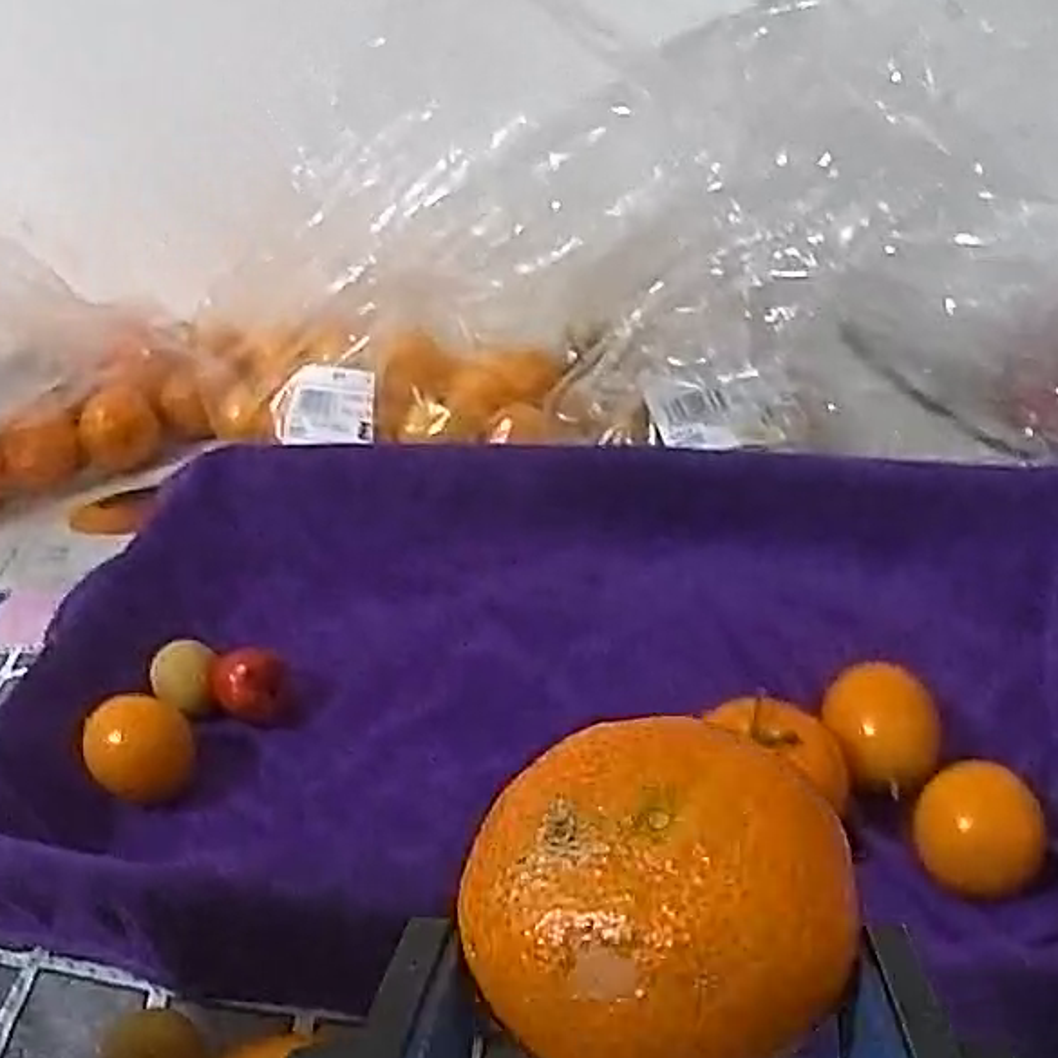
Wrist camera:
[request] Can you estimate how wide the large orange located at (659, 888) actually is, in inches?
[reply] 1.5 in
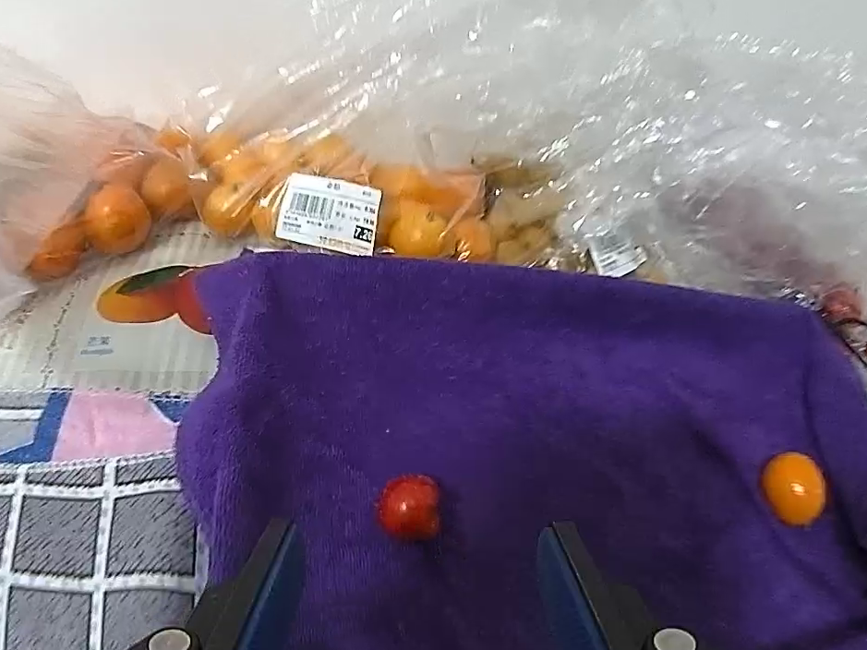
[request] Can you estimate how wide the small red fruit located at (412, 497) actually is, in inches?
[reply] 0.8 in
